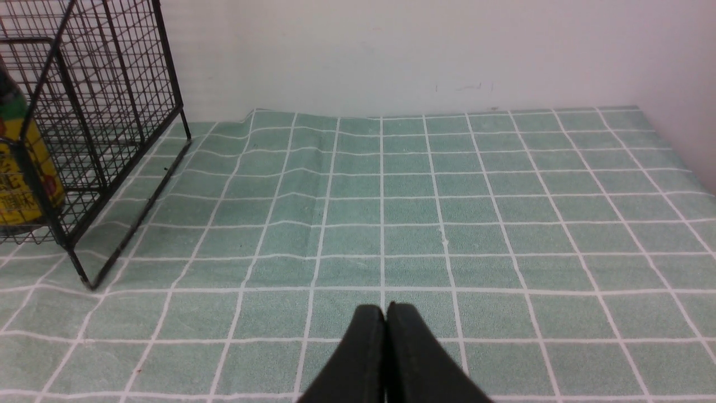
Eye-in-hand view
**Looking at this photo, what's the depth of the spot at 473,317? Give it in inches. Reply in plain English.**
Looking through the camera, the spot at 473,317 is about 13.0 inches away.

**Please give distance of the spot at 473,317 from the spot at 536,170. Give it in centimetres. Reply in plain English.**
The segment joining the spot at 473,317 and the spot at 536,170 has a length of 21.3 centimetres.

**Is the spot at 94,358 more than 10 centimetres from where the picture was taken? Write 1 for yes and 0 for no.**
1

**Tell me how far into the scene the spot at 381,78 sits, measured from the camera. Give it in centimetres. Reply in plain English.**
The spot at 381,78 has a depth from the camera of 56.4 centimetres.

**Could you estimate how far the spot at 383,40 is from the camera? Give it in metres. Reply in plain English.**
The spot at 383,40 sits 0.538 metres from the camera.

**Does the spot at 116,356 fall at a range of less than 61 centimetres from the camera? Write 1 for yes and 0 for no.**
1

